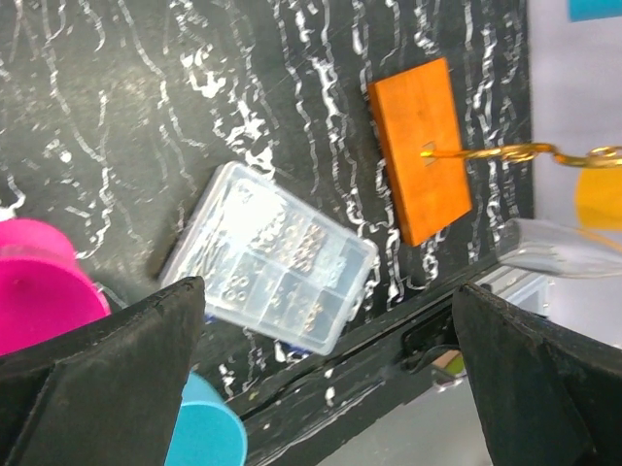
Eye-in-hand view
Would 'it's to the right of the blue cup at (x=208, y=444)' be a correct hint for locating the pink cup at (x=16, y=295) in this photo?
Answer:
No.
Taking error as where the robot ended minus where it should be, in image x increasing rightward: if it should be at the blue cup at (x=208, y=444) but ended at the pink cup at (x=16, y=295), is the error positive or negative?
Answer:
Negative.
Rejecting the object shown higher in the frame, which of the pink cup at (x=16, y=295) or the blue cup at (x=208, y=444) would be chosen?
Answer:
The blue cup.
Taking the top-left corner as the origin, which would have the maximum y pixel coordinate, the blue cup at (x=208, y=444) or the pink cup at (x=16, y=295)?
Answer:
The blue cup.
